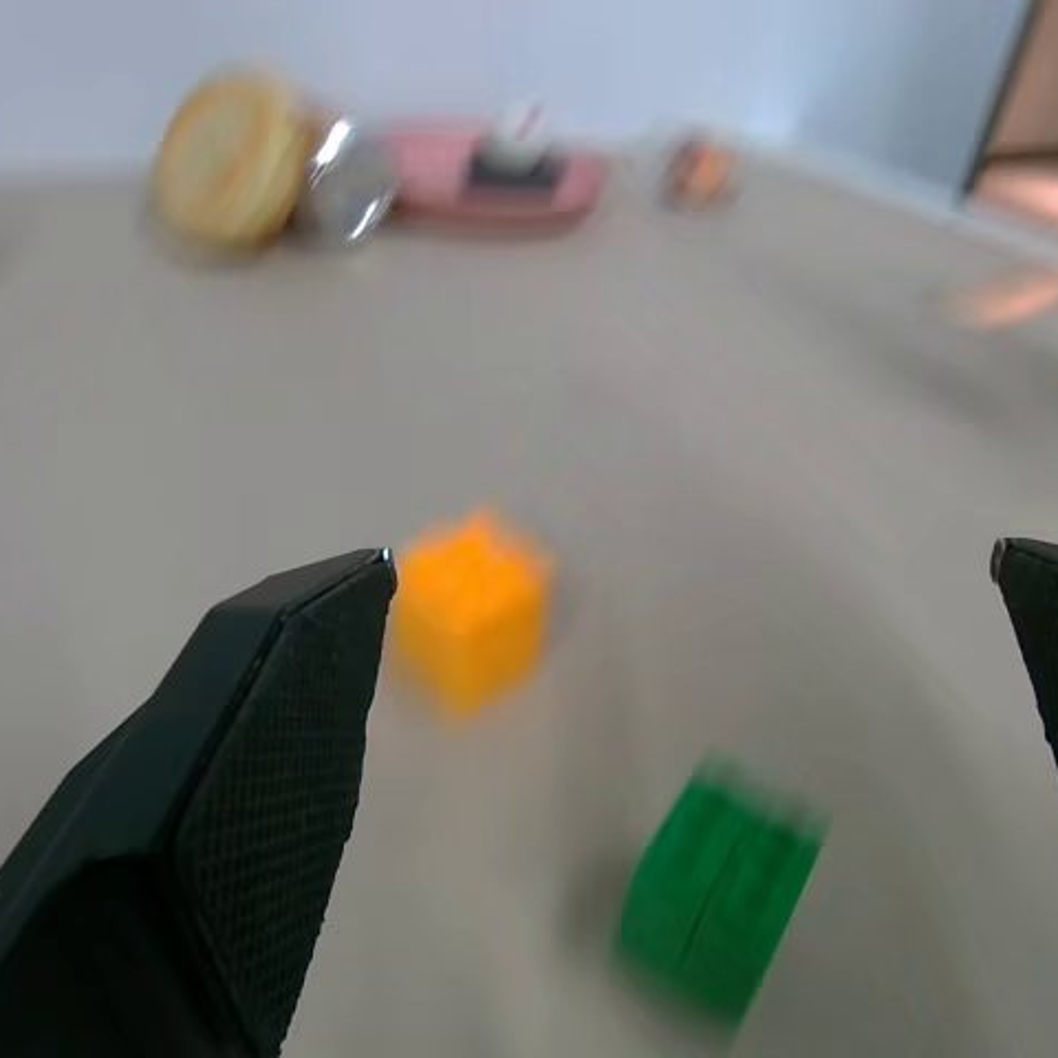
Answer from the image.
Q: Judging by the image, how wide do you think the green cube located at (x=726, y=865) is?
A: About 0.029 m.
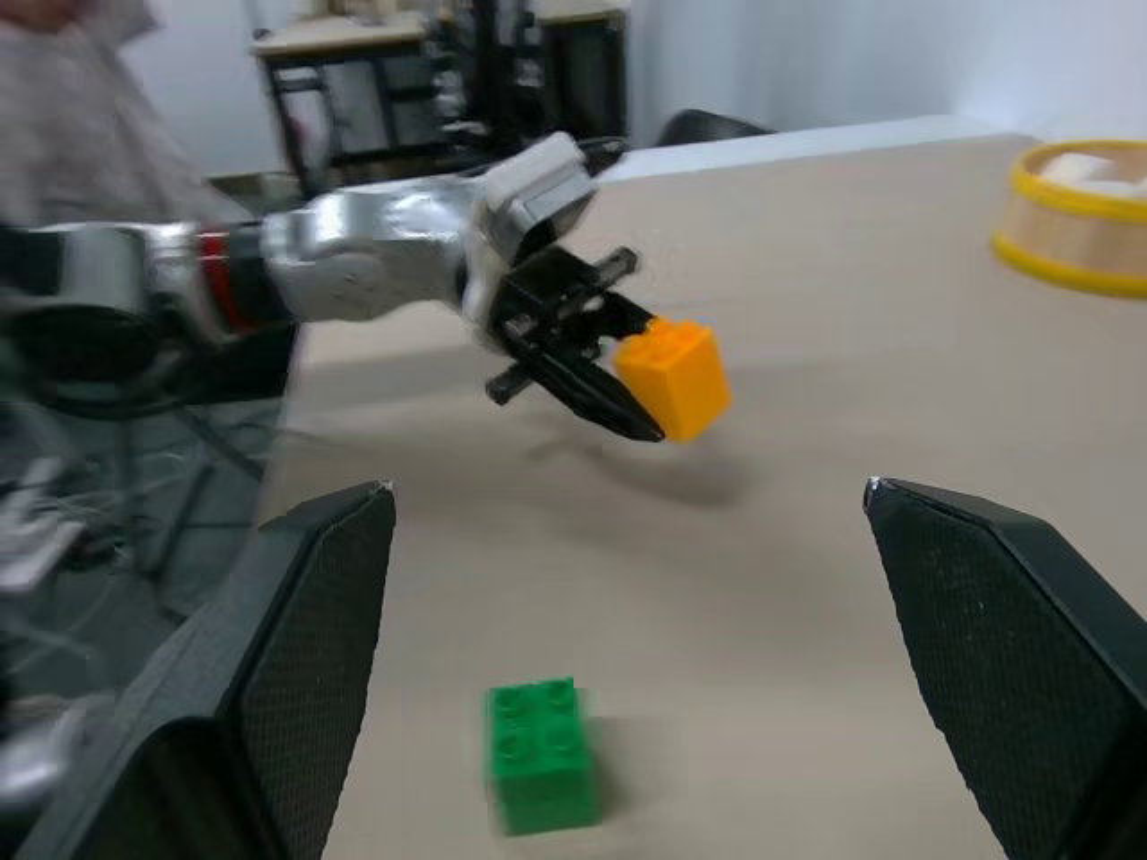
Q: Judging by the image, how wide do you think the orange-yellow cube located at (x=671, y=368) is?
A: About 0.041 m.
